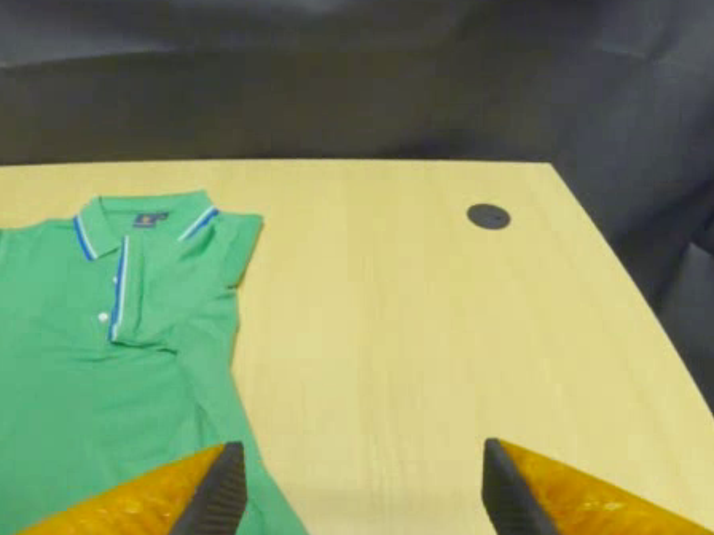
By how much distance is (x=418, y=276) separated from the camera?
20.36 inches

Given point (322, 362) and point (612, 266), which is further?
point (612, 266)

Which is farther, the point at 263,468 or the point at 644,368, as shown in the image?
the point at 644,368

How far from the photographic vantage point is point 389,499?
32.3cm

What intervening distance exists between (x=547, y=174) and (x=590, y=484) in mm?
671

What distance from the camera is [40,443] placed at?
32.0 cm

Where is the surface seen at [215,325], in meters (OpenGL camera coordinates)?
(-0.122, -0.058, -0.431)

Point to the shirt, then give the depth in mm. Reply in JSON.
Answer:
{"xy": [61, 394], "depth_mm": 360}

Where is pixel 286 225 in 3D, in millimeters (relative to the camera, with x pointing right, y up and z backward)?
(-81, 54, -579)

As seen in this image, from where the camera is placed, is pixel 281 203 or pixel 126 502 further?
pixel 281 203

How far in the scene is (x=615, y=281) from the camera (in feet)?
1.691

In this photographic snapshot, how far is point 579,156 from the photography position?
713 millimetres

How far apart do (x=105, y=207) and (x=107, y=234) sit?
7.0cm

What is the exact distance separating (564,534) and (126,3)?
2.257 ft

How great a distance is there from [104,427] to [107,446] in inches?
0.76

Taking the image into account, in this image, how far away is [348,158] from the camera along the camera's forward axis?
709 millimetres

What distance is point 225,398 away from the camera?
37.4cm

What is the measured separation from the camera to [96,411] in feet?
1.158
